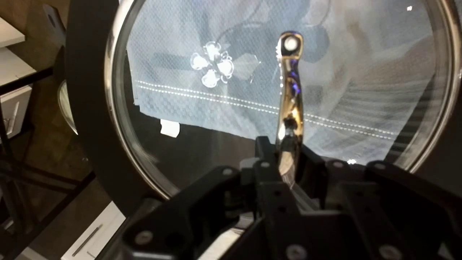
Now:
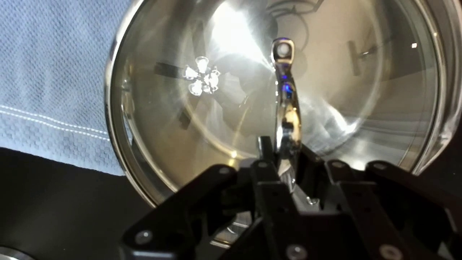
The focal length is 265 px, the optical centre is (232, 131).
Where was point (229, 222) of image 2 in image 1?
on the gripper
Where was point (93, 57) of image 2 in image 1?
[390, 58]
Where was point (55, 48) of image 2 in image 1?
[350, 52]
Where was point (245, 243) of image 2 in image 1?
on the gripper
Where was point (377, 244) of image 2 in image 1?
on the gripper
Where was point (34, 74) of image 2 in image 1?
[320, 78]
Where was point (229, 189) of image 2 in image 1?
on the gripper
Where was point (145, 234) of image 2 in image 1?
on the gripper
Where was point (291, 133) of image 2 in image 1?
moved
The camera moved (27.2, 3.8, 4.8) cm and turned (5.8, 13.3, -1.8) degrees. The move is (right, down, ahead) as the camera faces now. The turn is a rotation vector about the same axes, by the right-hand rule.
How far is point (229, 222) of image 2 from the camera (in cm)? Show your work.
In image 1: it moves with the camera, so can't triangulate
Estimated depth ≈ 12.5 cm
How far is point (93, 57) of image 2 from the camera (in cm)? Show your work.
In image 1: (390, 58)
Lens distortion: small
Without the rotation = (390, 58) rotated by (-5.8, -13.3, 1.8) degrees = (315, 95)
Disparity in x = 315 - 93 = 222 px
Pixels from centre = 315 - 232 = 83 px
Depth = (focal length × move right - pixels from centre × move ahead) / disparity = (265 × 27.2 - 83 × 4.8) / 222 = (7208 - 398.4) / 222 = 6809.6 / 222 = 30.7 cm
